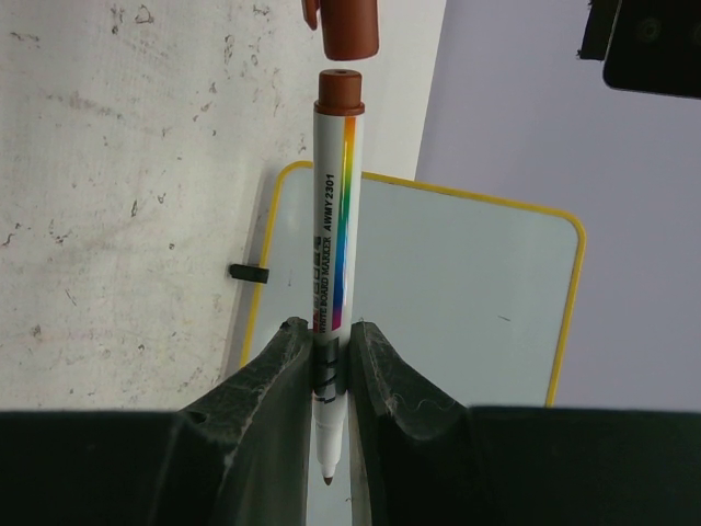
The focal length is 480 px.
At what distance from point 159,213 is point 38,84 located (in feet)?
0.363

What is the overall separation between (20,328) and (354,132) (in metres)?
0.257

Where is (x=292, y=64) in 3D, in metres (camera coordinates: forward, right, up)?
(0.441, -0.054, 0.186)

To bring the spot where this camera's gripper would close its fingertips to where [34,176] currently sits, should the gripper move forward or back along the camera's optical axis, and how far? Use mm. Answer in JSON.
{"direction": "forward", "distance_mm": 104}

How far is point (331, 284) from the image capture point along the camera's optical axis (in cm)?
11.5

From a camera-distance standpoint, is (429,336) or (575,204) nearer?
(429,336)

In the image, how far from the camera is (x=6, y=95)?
233mm

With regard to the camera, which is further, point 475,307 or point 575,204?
point 575,204

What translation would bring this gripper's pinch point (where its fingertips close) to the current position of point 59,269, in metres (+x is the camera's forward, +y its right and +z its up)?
(0.126, -0.166, 0.014)

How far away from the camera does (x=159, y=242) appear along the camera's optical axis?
340 mm

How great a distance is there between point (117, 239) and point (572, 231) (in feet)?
1.198

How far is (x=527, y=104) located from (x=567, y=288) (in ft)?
1.371

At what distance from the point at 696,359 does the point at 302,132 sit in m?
0.593

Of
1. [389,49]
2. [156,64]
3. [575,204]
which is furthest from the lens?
[575,204]

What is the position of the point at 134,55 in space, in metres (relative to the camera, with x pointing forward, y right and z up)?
(0.293, -0.136, 0.130)

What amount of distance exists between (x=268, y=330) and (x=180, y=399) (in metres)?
0.093

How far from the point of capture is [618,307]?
0.677 m

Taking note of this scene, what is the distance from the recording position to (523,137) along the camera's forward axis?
73.6cm

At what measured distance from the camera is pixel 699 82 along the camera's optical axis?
167 millimetres

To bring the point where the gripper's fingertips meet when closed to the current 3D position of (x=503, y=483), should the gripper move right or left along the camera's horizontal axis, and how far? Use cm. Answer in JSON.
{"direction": "right", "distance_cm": 1.6}

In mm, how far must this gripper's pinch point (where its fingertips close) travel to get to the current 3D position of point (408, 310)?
280

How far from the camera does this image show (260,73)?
15.83 inches

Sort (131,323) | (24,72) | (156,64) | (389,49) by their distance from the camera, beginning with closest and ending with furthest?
(24,72)
(156,64)
(131,323)
(389,49)

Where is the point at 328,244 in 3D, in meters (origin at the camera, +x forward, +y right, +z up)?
(0.110, -0.005, 0.004)

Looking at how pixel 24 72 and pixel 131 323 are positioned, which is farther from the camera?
pixel 131 323

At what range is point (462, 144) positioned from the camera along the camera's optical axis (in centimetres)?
77.6

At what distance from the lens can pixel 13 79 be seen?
0.770 feet
